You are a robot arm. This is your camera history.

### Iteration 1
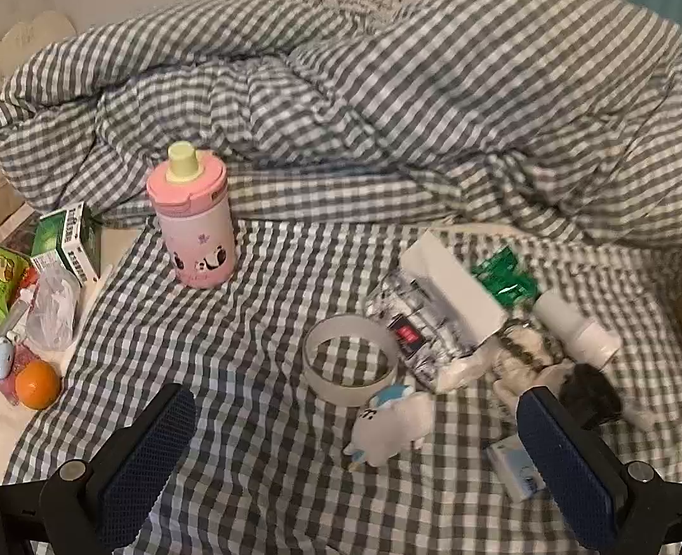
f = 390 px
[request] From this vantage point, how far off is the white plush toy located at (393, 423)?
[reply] 27.4cm
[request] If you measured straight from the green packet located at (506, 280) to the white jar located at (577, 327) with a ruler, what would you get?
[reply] 9.0cm
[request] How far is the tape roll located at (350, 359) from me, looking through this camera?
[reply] 34.7cm
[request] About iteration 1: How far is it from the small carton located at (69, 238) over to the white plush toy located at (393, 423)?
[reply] 41.0cm
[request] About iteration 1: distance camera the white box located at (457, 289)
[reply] 31.6cm

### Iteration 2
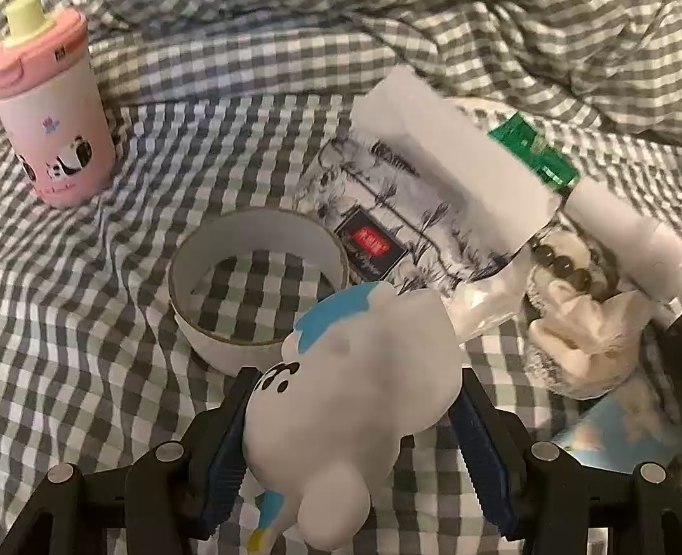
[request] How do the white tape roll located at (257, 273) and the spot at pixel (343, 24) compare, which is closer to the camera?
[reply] The white tape roll located at (257, 273)
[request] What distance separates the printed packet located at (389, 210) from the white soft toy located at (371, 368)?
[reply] 11.9cm
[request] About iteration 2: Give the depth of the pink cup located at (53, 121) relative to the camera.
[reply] 19.0cm
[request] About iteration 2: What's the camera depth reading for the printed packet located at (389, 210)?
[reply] 19.0cm

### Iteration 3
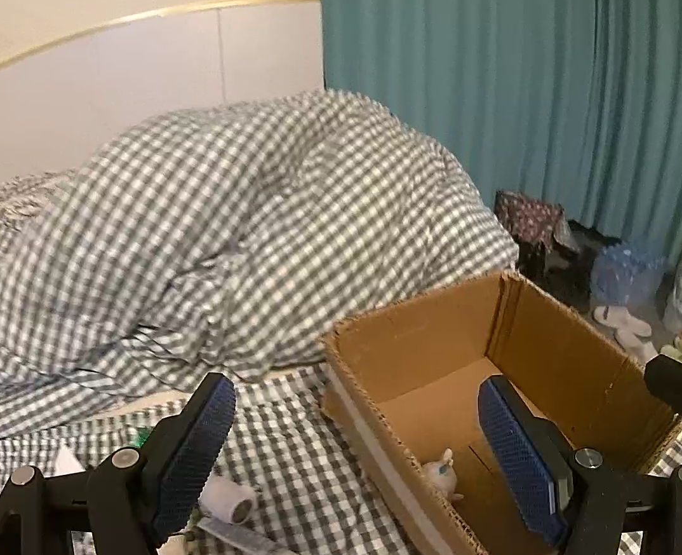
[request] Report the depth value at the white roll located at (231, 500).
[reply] 32.5cm
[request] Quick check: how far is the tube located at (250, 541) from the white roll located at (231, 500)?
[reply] 4.6cm
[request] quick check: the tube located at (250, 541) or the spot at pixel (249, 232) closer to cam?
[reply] The tube located at (250, 541)

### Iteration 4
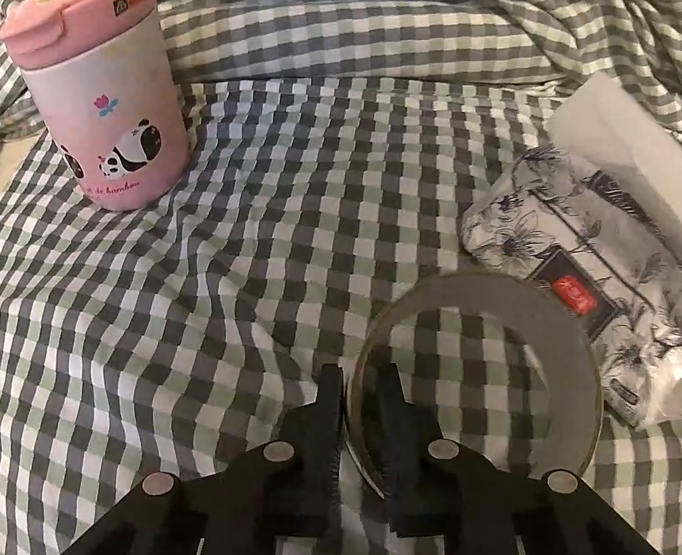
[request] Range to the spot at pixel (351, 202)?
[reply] 18.5cm

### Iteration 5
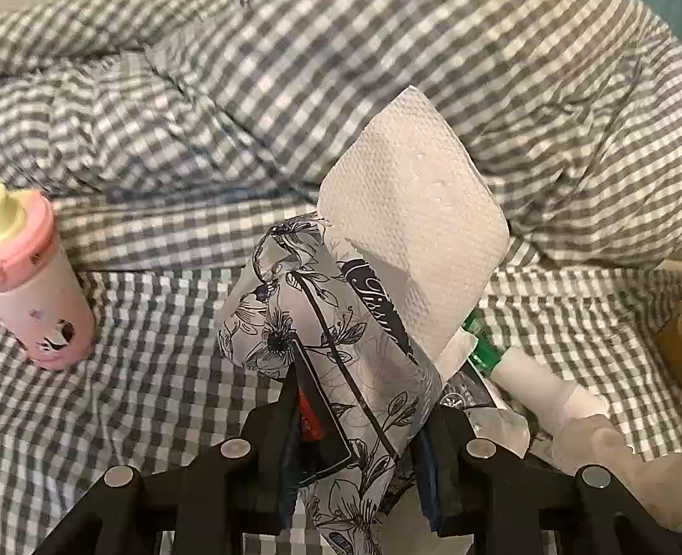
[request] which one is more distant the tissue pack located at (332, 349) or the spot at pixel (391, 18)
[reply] The spot at pixel (391, 18)
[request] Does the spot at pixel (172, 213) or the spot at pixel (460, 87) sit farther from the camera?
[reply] The spot at pixel (172, 213)
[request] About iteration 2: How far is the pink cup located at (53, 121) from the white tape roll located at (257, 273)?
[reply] 17.7cm
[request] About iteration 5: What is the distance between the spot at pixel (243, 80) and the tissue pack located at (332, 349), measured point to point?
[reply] 22.4cm

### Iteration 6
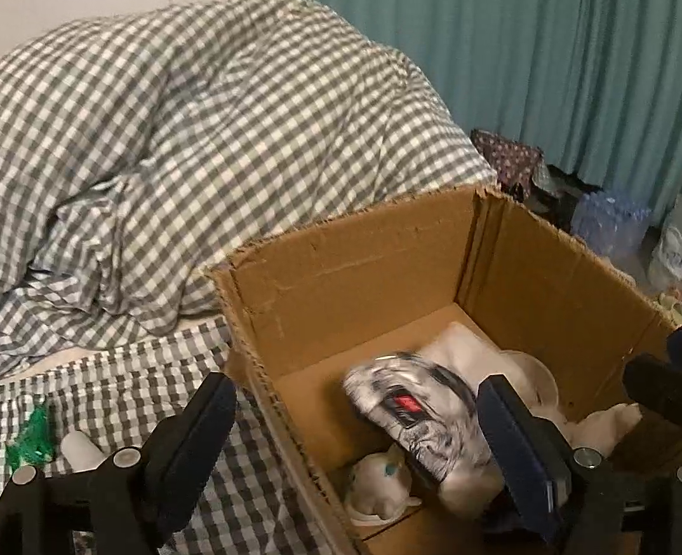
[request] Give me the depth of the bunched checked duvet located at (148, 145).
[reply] 32.9cm
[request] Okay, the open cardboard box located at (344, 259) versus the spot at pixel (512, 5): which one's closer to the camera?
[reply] The open cardboard box located at (344, 259)
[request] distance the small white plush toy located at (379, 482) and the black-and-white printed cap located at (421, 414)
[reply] 5.0cm
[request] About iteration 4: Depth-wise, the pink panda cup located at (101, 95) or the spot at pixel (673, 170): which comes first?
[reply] The spot at pixel (673, 170)
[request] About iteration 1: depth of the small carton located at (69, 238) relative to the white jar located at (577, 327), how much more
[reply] 6.9cm
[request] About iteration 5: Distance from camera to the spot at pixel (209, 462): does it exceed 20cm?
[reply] No
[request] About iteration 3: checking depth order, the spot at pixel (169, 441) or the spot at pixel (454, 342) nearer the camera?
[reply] The spot at pixel (169, 441)
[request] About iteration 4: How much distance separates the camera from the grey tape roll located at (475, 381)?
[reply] 13.5cm
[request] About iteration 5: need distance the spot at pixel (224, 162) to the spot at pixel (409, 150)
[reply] 21.6cm
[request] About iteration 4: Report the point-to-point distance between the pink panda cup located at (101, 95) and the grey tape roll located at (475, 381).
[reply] 20.2cm
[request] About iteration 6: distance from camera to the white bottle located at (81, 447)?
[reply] 25.7cm
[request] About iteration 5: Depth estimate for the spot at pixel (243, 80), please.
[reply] 24.4cm
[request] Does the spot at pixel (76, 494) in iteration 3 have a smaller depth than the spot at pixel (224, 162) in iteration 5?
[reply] Yes
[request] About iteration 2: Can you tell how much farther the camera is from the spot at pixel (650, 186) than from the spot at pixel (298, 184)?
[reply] 3.4cm
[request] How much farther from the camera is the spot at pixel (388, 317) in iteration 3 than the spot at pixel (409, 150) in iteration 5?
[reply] 28.0cm
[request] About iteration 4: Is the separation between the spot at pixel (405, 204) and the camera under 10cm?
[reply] No
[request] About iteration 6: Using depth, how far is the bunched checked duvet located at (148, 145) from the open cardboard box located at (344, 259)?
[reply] 22.5cm
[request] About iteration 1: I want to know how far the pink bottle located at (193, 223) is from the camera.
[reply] 36.0cm
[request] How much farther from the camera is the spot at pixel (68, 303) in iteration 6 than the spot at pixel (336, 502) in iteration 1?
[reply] 9.1cm
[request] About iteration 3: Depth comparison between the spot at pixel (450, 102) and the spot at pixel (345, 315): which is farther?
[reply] The spot at pixel (450, 102)
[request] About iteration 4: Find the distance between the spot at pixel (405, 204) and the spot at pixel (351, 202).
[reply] 2.6cm
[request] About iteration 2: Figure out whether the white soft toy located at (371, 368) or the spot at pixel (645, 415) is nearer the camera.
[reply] The white soft toy located at (371, 368)
